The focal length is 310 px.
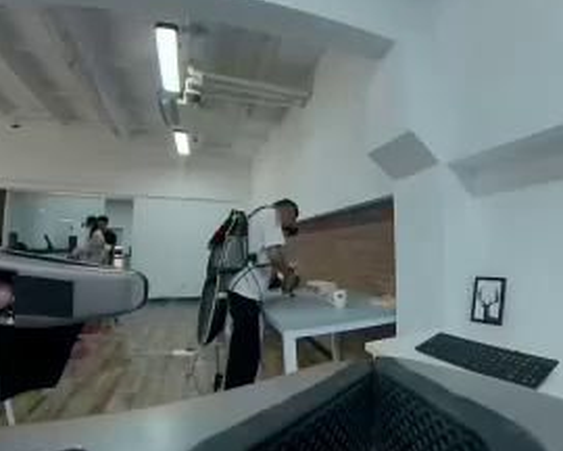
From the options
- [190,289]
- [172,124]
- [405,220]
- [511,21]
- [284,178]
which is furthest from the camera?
[190,289]

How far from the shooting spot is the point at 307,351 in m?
3.25

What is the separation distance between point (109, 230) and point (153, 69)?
307.4cm

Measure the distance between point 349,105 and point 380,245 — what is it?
1.16 metres

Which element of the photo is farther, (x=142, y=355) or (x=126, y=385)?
(x=142, y=355)

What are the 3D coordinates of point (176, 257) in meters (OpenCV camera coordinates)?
(-1.979, 0.606, 6.116)

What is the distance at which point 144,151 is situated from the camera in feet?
20.19

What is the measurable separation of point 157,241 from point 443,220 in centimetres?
572.0

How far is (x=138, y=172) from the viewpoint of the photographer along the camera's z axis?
6118 mm

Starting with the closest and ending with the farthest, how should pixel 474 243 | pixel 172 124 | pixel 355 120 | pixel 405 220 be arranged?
pixel 474 243, pixel 405 220, pixel 355 120, pixel 172 124

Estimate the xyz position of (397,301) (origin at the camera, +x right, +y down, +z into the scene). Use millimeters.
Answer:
(589, 413, 1564)

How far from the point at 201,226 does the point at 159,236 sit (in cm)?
79.4

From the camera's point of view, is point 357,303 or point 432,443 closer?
point 432,443

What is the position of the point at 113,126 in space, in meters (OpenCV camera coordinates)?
(-3.065, -1.679, 5.529)

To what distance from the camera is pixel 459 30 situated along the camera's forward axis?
3.700 feet

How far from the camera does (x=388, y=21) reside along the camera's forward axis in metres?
1.35

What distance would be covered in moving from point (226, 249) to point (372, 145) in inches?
42.98

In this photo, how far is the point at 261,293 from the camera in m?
2.01

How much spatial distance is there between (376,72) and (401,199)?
720mm

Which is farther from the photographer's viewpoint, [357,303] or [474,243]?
[357,303]

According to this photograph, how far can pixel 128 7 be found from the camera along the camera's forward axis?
1308 millimetres

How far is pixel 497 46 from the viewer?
0.93 meters

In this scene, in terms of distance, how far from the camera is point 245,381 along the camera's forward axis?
6.733ft
